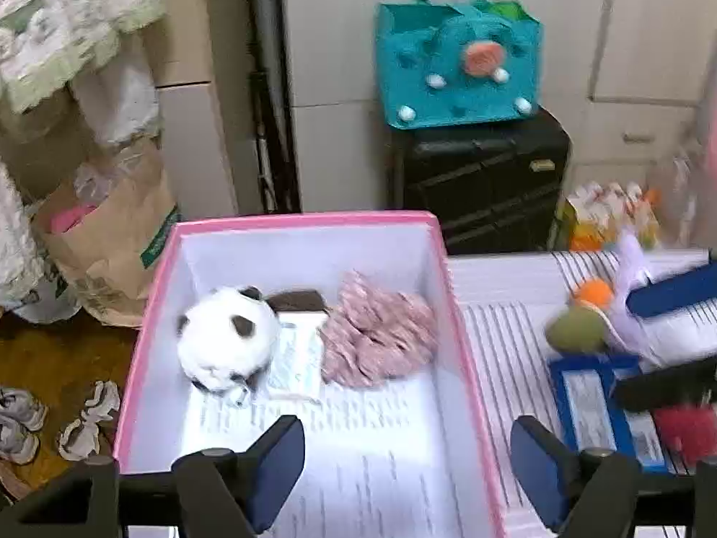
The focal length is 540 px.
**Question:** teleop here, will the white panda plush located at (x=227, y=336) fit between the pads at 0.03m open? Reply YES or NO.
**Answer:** NO

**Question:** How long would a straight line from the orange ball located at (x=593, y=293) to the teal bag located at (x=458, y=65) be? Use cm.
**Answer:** Approx. 56.9cm

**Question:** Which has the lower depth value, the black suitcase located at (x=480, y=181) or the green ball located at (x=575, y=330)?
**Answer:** The green ball

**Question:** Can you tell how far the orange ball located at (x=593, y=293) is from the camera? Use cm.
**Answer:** Approx. 45.2cm

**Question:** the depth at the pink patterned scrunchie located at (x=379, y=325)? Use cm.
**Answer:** Approx. 40.6cm

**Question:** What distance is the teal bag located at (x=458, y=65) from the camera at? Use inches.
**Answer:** Approx. 33.6in

